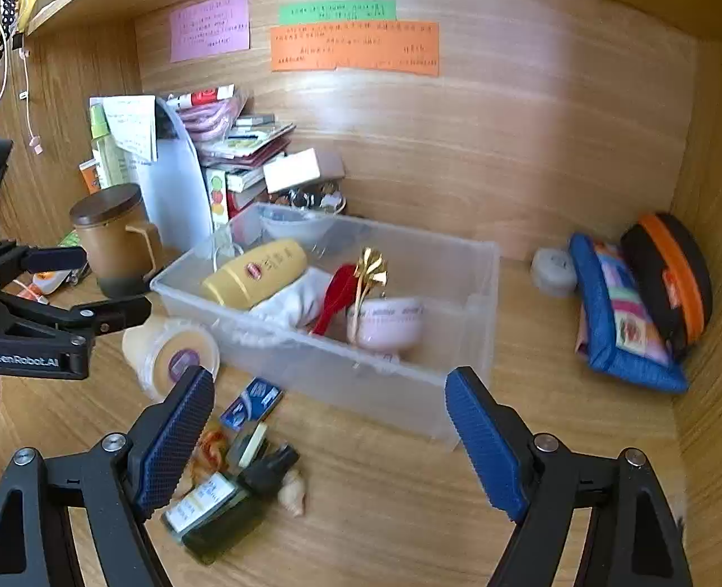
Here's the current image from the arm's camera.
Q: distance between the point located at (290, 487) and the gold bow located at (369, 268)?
About 0.163m

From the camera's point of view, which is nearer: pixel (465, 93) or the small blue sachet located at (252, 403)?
The small blue sachet located at (252, 403)

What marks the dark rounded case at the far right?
It has a bright orange band curving across it.

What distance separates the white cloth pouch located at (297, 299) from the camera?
About 0.284m

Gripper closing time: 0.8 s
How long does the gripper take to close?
The gripper takes 0.8 s to close.

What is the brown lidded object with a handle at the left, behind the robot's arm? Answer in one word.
Mug

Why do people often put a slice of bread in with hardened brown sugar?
To soften it with moisture

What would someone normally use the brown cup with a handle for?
Drinking hot or cold beverages

